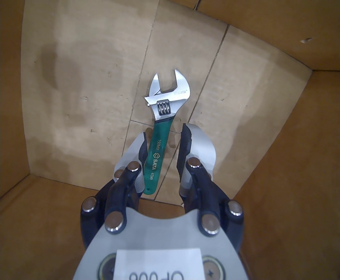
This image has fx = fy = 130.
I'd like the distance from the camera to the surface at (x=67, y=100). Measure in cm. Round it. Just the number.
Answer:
12
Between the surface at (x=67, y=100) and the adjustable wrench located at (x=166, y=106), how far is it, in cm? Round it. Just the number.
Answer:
10
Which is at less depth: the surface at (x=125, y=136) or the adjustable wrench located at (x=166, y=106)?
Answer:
adjustable wrench located at (x=166, y=106)
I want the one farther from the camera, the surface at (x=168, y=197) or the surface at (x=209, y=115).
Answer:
surface at (x=168, y=197)
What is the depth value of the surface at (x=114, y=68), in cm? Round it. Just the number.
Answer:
11
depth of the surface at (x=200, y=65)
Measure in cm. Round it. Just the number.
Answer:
12
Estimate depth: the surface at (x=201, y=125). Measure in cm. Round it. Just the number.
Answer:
14
